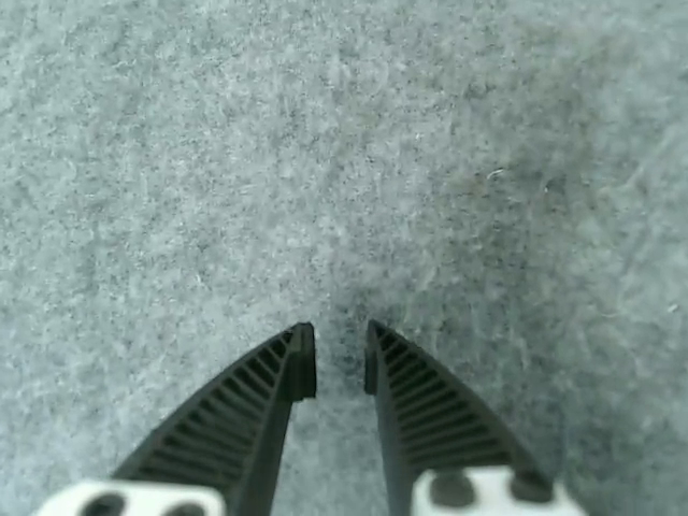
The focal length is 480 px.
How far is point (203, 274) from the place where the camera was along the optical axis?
0.166 meters

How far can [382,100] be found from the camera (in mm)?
172

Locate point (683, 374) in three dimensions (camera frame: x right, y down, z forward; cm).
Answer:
(9.8, 3.3, 13.9)

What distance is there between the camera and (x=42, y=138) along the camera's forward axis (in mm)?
187

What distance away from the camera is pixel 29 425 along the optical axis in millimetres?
162

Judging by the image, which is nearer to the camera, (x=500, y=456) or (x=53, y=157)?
(x=500, y=456)

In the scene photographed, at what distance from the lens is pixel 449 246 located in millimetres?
157

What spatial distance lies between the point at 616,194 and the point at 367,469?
11.5 cm

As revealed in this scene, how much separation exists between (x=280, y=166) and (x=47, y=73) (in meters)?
0.107

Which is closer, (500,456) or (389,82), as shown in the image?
(500,456)

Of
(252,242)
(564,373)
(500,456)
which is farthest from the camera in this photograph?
(252,242)

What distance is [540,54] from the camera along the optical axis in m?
0.168

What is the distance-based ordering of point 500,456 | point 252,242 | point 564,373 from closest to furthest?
1. point 500,456
2. point 564,373
3. point 252,242

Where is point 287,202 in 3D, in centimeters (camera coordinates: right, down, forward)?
(-1.9, -2.0, 16.8)

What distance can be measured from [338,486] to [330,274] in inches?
2.53

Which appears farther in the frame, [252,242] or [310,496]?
[252,242]

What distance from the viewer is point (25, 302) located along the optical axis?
0.173 meters

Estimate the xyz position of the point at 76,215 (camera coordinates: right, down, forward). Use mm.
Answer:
(-97, -16, 178)

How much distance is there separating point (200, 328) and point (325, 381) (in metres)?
0.045

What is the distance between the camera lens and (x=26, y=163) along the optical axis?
0.610ft

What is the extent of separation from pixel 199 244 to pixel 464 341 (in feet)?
0.310

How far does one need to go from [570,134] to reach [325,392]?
0.115 meters

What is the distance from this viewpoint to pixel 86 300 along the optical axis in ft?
0.558
